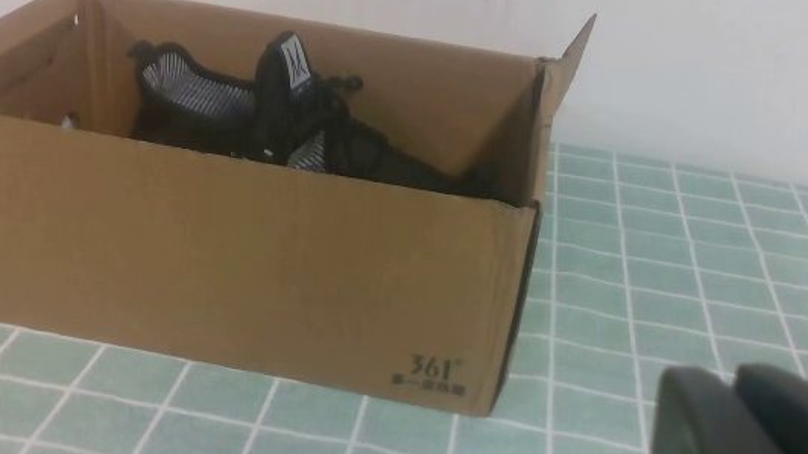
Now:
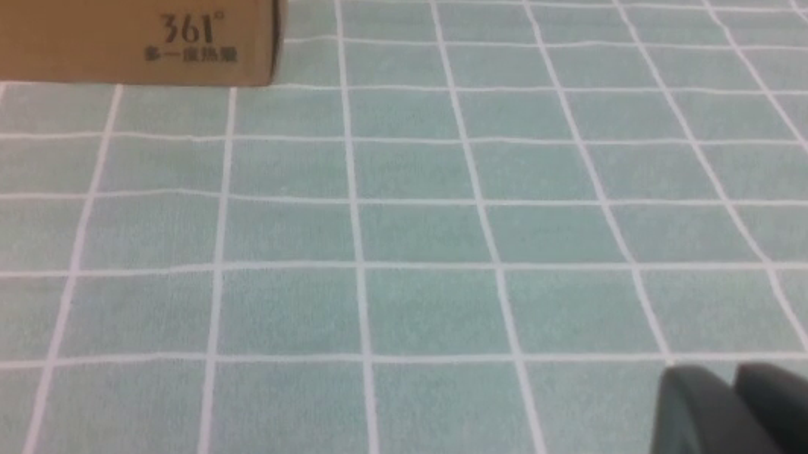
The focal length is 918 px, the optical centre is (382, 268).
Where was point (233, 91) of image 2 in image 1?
[455, 418]
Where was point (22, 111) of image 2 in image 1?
[289, 408]
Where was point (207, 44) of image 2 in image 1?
[443, 380]
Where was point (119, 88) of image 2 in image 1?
[365, 399]
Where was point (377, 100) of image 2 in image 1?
[577, 450]
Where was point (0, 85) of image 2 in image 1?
[275, 380]
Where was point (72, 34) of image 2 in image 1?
[341, 355]
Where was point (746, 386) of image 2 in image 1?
on the gripper
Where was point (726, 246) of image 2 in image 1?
out of view
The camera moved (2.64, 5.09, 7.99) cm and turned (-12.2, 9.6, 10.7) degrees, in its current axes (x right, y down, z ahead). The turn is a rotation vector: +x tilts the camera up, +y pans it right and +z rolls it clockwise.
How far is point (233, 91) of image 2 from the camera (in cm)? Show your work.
In image 1: (455, 418)
Lens distortion: small
Without the rotation = (455, 418) rotated by (12.2, -9.6, -10.7) degrees = (309, 220)
Disparity in y = 220 - 91 = 129 px
Pixels from centre = 220 - 268 = -48 px
Depth = (focal length · move down - pixels from centre · move ahead) / disparity = (918 · 5.09 - (-48) · 7.99) / 129 = (4672.62 - (-383.52)) / 129 = 5056.14 / 129 = 39.2 cm
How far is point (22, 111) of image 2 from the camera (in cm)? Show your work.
In image 1: (289, 408)
Lens distortion: small
Without the rotation = (289, 408) rotated by (12.2, -9.6, -10.7) degrees = (142, 243)
Disparity in y = 243 - 111 = 132 px
Pixels from centre = 243 - 268 = -25 px
Depth = (focal length · move down - pixels from centre · move ahead) / disparity = (918 · 5.09 - (-25) · 7.99) / 132 = (4672.62 - (-199.75)) / 132 = 4872.37 / 132 = 36.9 cm
